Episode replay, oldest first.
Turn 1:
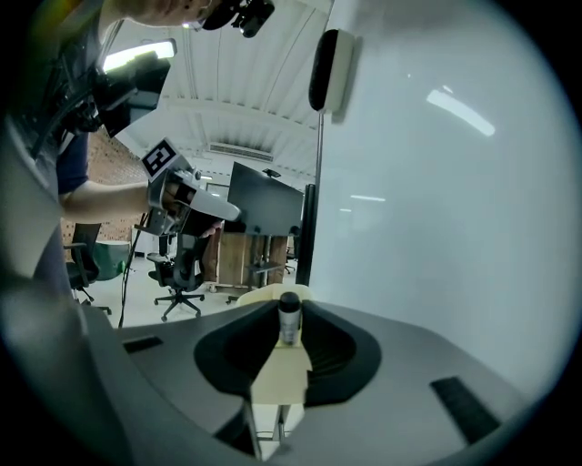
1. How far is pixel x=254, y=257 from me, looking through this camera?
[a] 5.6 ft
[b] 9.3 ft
[a]
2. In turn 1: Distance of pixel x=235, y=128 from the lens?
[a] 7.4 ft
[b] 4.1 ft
[a]
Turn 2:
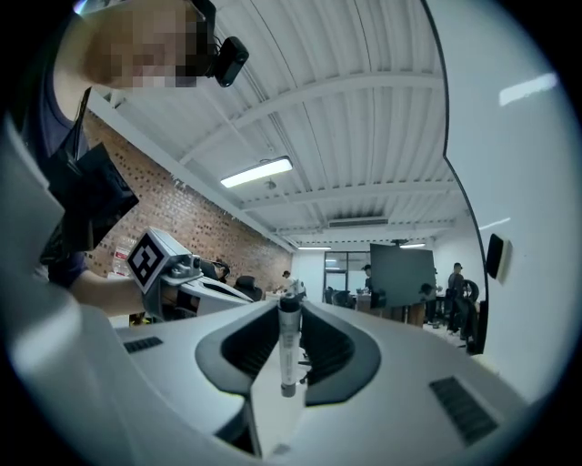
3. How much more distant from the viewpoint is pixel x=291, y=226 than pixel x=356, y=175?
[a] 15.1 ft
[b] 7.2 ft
[b]
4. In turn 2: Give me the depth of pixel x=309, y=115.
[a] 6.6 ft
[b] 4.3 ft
[b]
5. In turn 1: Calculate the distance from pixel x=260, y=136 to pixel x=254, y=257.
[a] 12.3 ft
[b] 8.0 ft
[b]
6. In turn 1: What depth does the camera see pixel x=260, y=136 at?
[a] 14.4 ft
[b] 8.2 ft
[b]
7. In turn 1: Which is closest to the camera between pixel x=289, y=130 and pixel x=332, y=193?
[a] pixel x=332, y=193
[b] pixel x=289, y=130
[a]
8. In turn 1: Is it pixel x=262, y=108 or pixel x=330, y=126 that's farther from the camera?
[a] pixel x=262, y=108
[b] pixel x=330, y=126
[a]
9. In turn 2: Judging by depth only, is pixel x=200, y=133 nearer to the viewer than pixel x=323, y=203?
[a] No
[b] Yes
[b]
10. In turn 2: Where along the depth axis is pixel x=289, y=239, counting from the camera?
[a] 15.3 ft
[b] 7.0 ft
[a]
